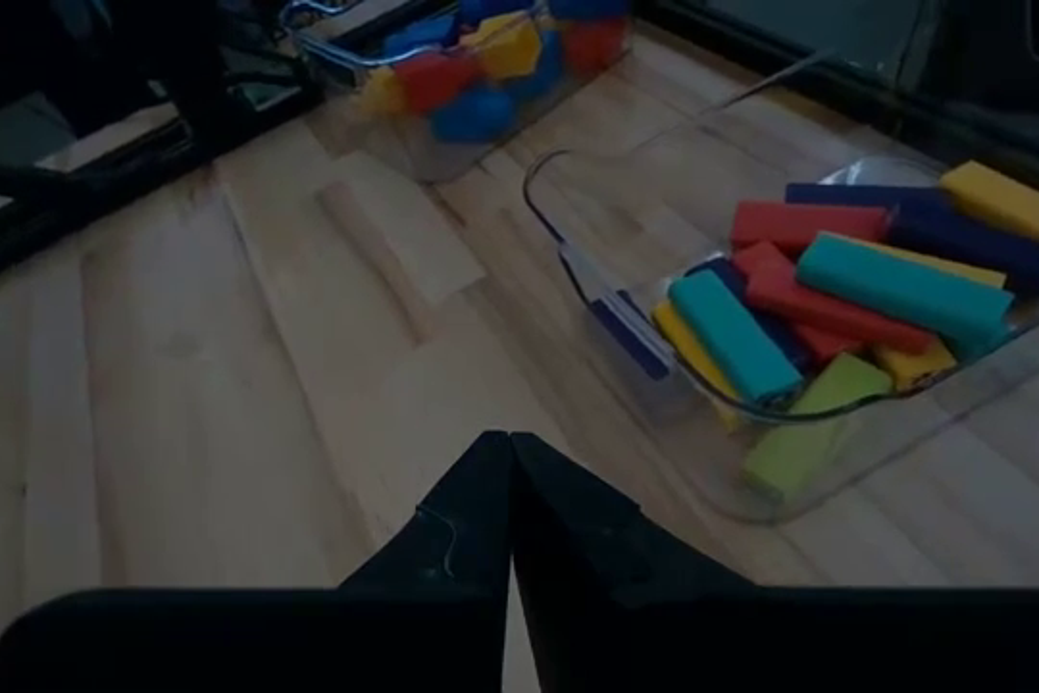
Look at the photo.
The blue block seen at (x=474, y=118) measures 39 millimetres across.
The actual distance between the blue block seen at (x=474, y=118) and the green block seen at (x=799, y=449) is close to 333 millimetres.
Physically, the blue block seen at (x=474, y=118) is about 65 millimetres in length.
When the green block seen at (x=799, y=449) and the blue block seen at (x=474, y=118) are compared by distance to the camera, the closer is the green block.
